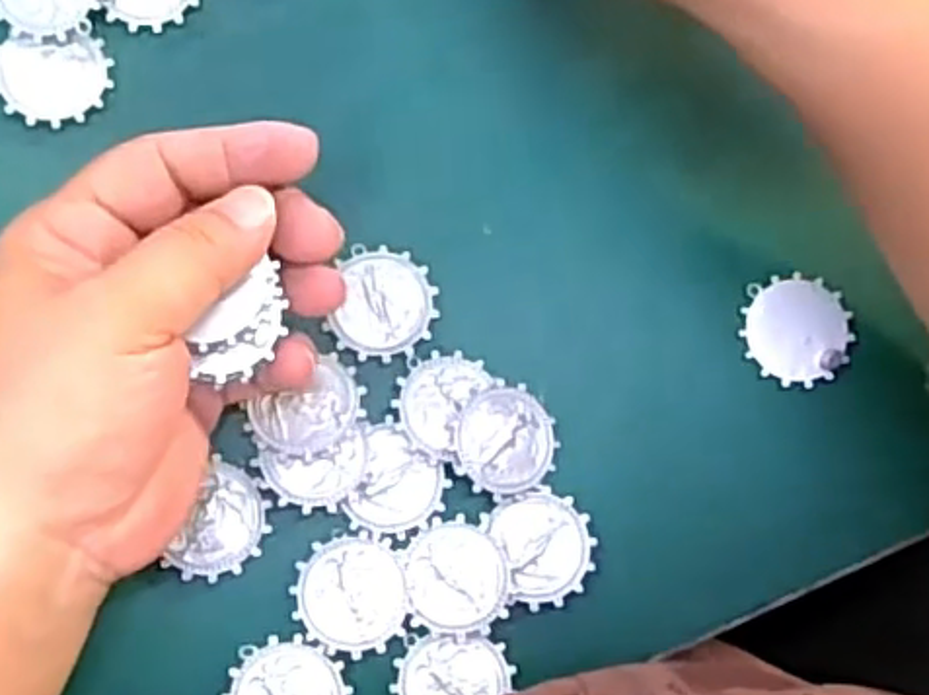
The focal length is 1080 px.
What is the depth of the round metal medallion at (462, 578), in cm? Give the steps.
Endpoints: (457, 521), (458, 634)
True span ≈ 3.2 cm
Apparent span = √((458 - 457)² + (634 - 521)²) = 113 px
Distance from the camera = focal length × true span / apparent span = 1080 × 3.2 / 113 = 30.6 cm
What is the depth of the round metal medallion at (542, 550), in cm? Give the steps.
Endpoints: (522, 494), (561, 606)
True span ≈ 3.4 cm
Apparent span = √((561 - 522)² + (606 - 494)²) = 119 px
Distance from the camera = focal length × true span / apparent span = 1080 × 3.4 / 119 = 30.9 cm
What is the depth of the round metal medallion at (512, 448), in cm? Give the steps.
Endpoints: (506, 386), (506, 496)
True span ≈ 3.2 cm
Apparent span = 496 - 386 = 110 px
Distance from the camera = focal length × true span / apparent span = 1080 × 3.2 / 110 = 31.4 cm
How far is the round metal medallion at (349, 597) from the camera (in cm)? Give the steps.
Endpoints: (352, 536), (353, 659)
True span ≈ 3.5 cm
Apparent span = √((353 - 352)² + (659 - 536)²) = 123 px
Distance from the camera = focal length × true span / apparent span = 1080 × 3.5 / 123 = 30.7 cm
